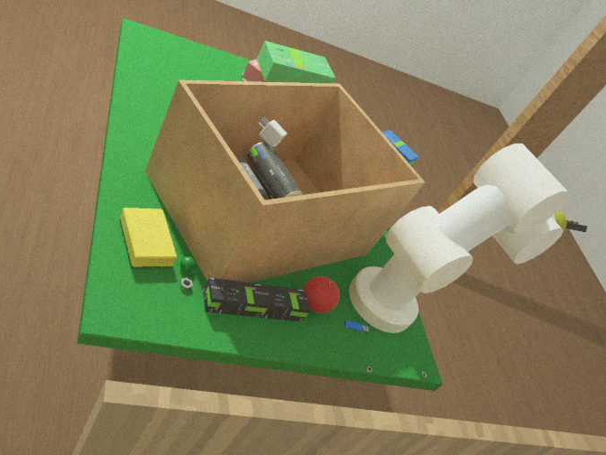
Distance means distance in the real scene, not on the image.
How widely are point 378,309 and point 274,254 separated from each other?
0.239m

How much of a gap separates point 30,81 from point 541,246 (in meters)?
2.158

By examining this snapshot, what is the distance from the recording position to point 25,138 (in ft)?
7.239

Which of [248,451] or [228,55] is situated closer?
[248,451]

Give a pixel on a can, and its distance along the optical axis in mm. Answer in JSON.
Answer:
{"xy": [272, 171], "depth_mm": 1090}

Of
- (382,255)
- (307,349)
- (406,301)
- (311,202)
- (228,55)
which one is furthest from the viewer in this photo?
(228,55)

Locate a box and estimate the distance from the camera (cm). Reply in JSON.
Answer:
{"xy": [292, 65], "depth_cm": 138.7}

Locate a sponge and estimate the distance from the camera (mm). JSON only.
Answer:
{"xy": [147, 238], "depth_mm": 987}

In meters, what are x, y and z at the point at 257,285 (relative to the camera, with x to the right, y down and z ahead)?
(-0.079, 0.101, 1.021)

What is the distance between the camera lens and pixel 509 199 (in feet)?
3.347

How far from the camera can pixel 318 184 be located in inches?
53.19

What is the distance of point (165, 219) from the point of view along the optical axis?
1.036 metres

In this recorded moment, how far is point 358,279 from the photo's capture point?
115.9cm

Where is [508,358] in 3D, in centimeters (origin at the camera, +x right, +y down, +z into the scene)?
(88.8, 56.9, 261.8)

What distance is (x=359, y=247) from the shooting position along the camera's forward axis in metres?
1.229

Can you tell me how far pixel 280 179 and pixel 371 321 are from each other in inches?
12.62

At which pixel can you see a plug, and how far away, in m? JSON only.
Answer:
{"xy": [271, 132], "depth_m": 1.110}

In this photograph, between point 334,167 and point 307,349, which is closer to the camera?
point 307,349

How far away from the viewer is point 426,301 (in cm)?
263.0

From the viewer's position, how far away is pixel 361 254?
1.263 meters

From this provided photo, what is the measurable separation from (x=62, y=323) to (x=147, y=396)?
55.34 inches
